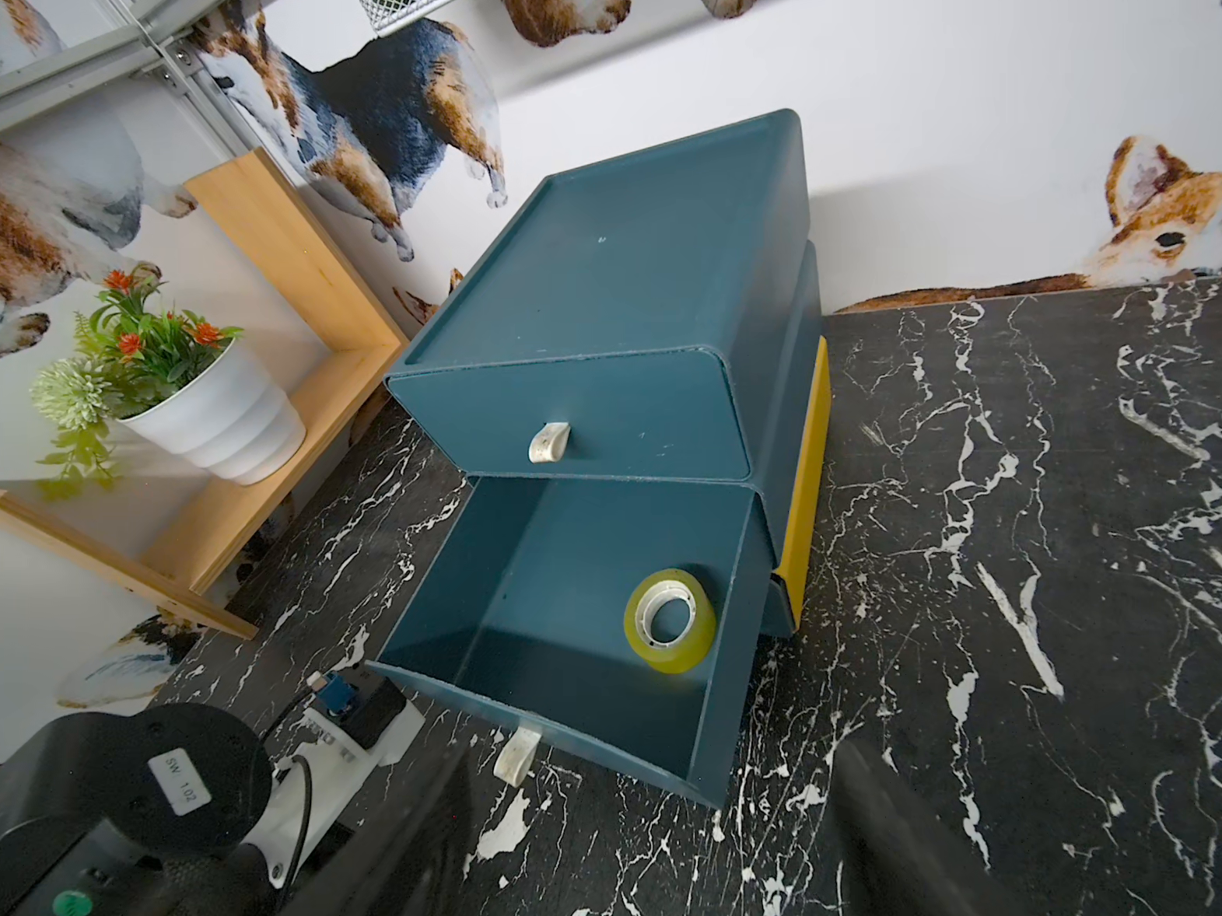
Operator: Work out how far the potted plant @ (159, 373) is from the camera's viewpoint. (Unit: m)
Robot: Approx. 0.517 metres
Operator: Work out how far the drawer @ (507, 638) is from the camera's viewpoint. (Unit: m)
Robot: Approx. 0.329 metres
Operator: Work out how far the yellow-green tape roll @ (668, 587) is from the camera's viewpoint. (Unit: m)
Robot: Approx. 0.294 metres
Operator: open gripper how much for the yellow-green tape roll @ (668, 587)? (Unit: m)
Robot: Approx. 0.047 metres
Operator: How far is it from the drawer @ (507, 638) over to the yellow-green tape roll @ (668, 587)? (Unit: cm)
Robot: Approx. 11.3 centimetres
